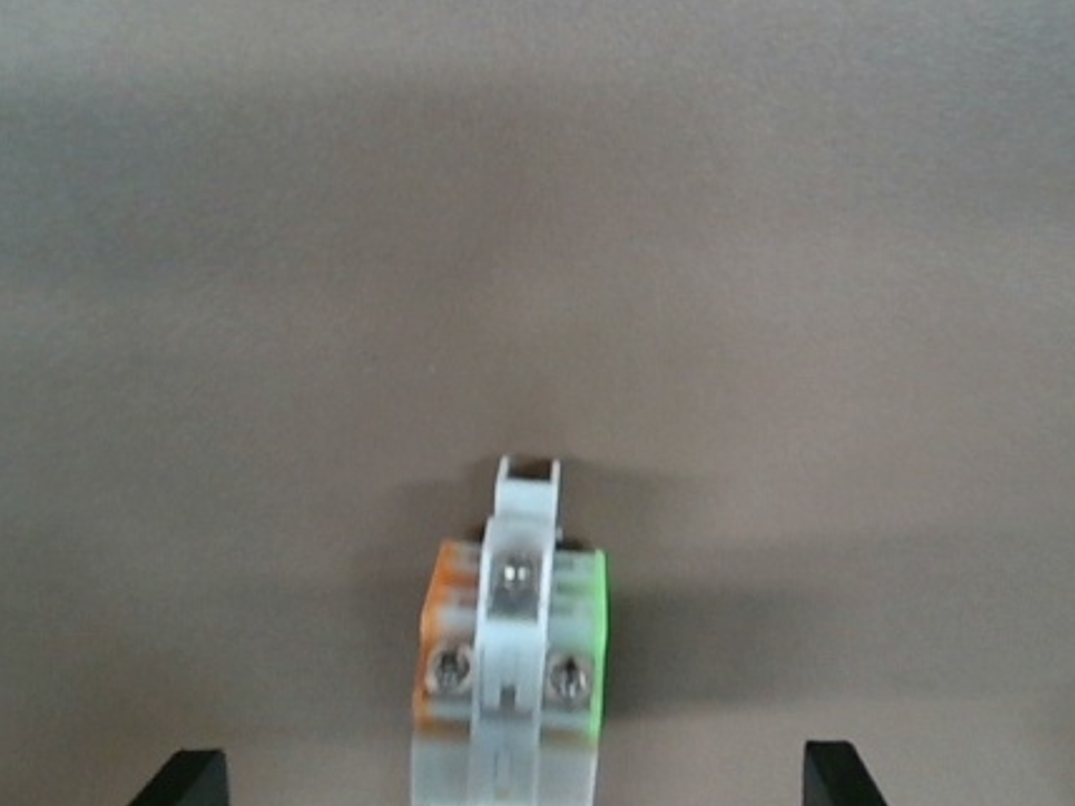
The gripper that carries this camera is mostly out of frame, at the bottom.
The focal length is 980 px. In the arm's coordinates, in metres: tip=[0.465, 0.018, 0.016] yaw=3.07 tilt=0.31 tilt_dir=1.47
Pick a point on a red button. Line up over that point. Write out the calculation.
Red button: at (508, 701)
Going straight down, the gripper lands at: (522, 768)
Gap right in the image ~ -0.001 m
Gap up in the image ~ 0.021 m
Image right, in the arm's axes = (cos(yaw), sin(yaw)) = (cos(3.07), sin(3.07)) = (-0.997, 0.072)
Image up, in the arm's axes = (-sin(yaw), cos(yaw)) = (-0.072, -0.997)
Move = gap right * image right + gap up * image up = -0.001 * (-0.997, 0.072) + 0.021 * (-0.072, -0.997) = (-0.001, -0.021) m
Goal = tip + move = (0.465, 0.018) + (-0.001, -0.021) = (0.464, -0.003) m
Distance to move = sqrt((-0.001)**2 + (-0.021)**2) = 0.021 m
Already lined up (within 0.02 m)? 0.021 >= 0.02, so no
